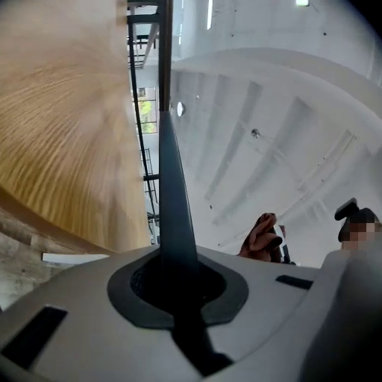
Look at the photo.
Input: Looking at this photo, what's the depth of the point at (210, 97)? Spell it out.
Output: Four hundred six centimetres
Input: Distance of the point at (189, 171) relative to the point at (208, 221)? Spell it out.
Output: Three hundred four centimetres
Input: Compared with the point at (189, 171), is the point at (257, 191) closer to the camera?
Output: Yep
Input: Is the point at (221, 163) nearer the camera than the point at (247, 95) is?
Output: Nope
